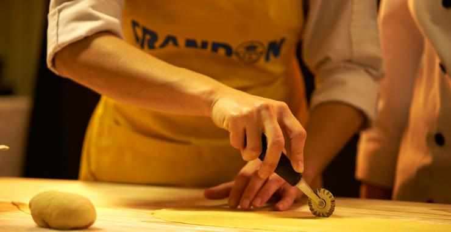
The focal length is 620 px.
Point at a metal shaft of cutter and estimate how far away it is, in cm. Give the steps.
Pixel: (309, 192)
Opposite edges: (299, 182), (322, 204)
Apparent size = sqrt((322 - 299)^2 + (204 - 182)^2) = 32 px
Physical size ≈ 4.5 cm
Depth = focal length * physical size / apparent size = 620 * 4.5 / 32 = 87.2 cm
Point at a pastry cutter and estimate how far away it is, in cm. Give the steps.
Pixel: (295, 179)
Opposite edges: (261, 141), (332, 213)
Apparent size = sqrt((332 - 261)^2 + (213 - 141)^2) = 101 px
Physical size ≈ 14.5 cm
Depth = focal length * physical size / apparent size = 620 * 14.5 / 101 = 89.0 cm
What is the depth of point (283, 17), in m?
1.185
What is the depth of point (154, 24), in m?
1.158
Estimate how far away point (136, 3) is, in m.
1.151
